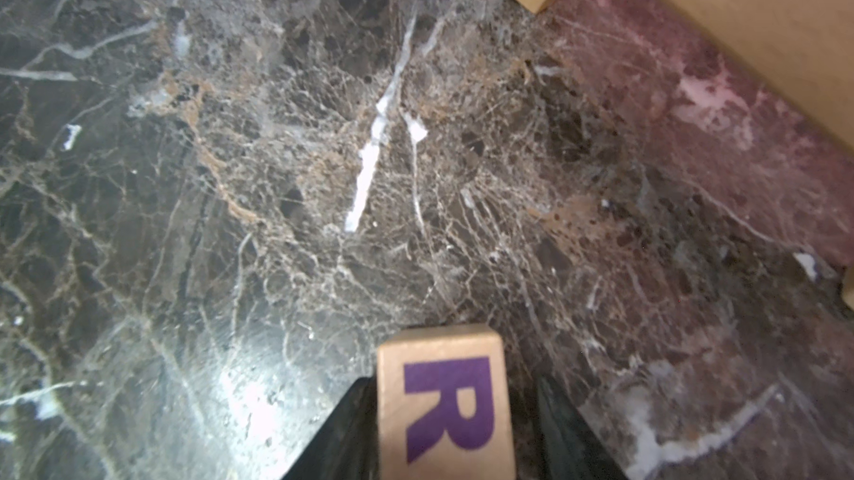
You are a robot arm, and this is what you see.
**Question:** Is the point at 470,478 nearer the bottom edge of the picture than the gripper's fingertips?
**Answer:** Yes.

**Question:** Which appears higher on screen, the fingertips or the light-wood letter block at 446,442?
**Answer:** The fingertips.

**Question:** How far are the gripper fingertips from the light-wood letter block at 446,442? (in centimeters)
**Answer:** About 2.4 cm.

